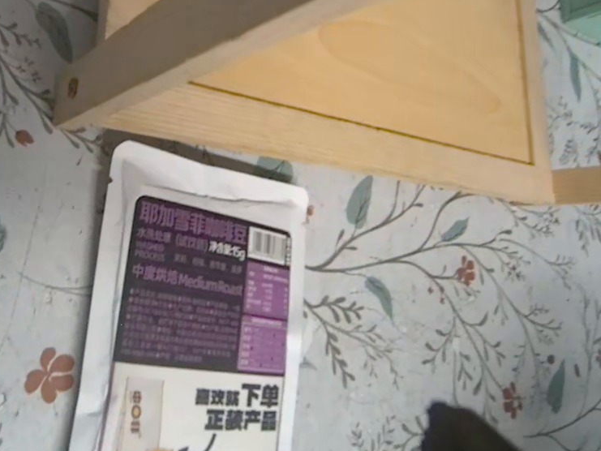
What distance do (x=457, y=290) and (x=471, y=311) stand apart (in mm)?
16

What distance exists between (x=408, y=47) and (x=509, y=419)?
206 mm

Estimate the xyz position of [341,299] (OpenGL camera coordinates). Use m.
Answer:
(0.015, -0.031, -0.279)

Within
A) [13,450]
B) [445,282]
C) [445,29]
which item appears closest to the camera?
[13,450]

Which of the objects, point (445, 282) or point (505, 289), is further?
point (505, 289)

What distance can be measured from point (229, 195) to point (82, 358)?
8.3cm

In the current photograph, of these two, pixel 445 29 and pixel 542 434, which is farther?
pixel 542 434

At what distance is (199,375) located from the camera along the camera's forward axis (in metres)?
0.21

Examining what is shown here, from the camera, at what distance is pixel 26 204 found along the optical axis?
0.568 feet

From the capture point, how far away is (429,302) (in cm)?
32.4

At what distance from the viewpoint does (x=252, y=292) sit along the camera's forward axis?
0.753ft

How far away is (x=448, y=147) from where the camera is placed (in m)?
0.30

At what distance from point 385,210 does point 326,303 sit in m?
0.06

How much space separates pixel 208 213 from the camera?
8.62 inches

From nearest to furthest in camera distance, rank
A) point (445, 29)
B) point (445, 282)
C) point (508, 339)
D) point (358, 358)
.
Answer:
point (358, 358) → point (445, 29) → point (445, 282) → point (508, 339)

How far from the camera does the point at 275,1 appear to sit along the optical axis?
93mm

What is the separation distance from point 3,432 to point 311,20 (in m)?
0.15

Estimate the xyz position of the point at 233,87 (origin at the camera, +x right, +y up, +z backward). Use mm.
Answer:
(-26, 51, -211)

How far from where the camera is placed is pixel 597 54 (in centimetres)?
48.5

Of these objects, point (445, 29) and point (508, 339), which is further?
point (508, 339)

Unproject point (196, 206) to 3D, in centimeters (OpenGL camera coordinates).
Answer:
(-4.2, 0.7, -21.6)

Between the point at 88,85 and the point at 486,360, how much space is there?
0.28 meters

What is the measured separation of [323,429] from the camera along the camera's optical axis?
0.878 feet
